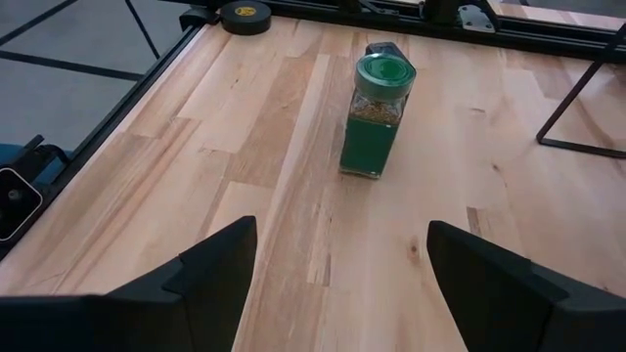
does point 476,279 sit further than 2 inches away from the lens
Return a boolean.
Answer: true
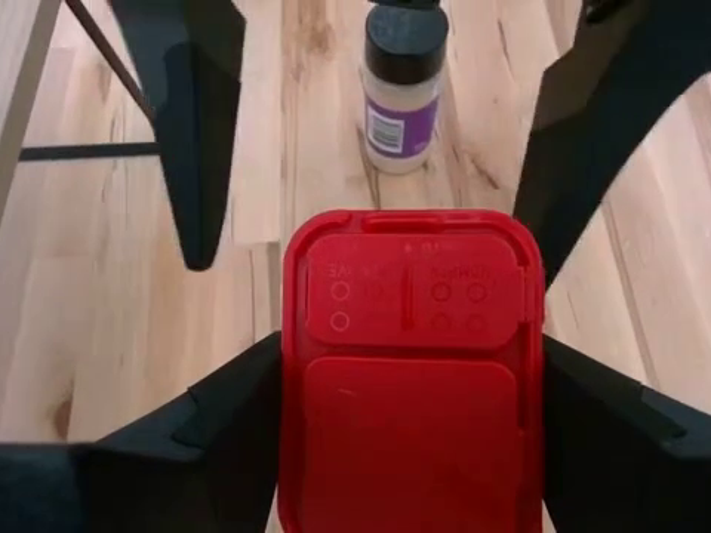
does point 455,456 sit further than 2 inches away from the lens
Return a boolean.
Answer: true
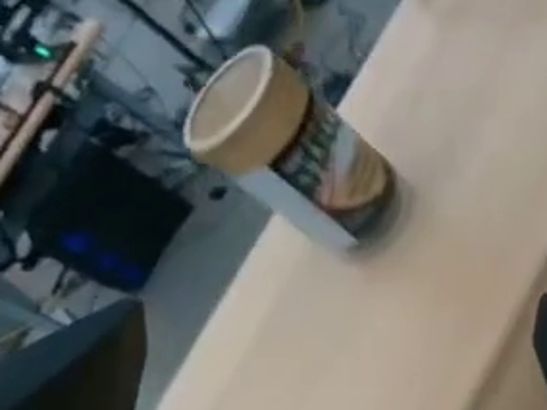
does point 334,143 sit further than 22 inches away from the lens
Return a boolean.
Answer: false
